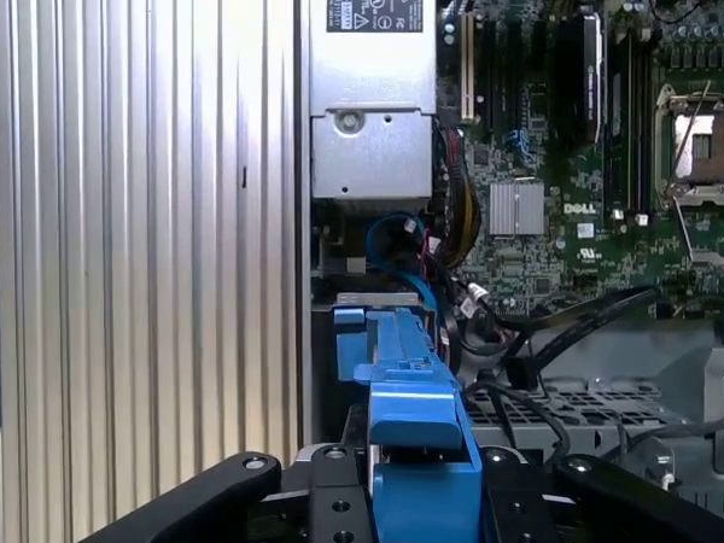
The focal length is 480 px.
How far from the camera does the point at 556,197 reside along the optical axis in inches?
15.38

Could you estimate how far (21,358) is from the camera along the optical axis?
423mm

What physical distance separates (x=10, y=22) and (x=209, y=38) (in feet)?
0.577

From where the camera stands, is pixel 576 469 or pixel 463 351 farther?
pixel 463 351

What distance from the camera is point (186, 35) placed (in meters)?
0.414

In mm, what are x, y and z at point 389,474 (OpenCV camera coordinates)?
(6, 43, 101)

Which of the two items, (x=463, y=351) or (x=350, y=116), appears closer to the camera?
(x=350, y=116)

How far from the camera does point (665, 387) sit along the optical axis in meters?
0.354

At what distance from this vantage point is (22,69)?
416 millimetres

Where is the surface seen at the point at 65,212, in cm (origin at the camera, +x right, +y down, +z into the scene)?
(-26.2, -5.2, 41.9)

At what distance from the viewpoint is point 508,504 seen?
0.302 feet

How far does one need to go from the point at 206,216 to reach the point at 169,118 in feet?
0.299

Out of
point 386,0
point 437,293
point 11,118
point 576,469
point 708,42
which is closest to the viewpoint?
point 576,469

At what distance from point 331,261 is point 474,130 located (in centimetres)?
19.0

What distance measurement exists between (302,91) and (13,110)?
33.1 centimetres

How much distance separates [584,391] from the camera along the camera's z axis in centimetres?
40.4

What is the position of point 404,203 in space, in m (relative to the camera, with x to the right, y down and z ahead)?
(0.024, -0.038, 0.268)

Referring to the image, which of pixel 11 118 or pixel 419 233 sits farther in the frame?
pixel 11 118

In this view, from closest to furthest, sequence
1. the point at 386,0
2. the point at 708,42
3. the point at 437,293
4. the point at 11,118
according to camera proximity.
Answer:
1. the point at 386,0
2. the point at 437,293
3. the point at 708,42
4. the point at 11,118

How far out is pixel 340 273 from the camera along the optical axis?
0.277 meters

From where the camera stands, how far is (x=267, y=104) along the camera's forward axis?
41.6 cm

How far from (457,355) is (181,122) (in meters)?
0.307

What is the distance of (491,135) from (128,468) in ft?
1.389
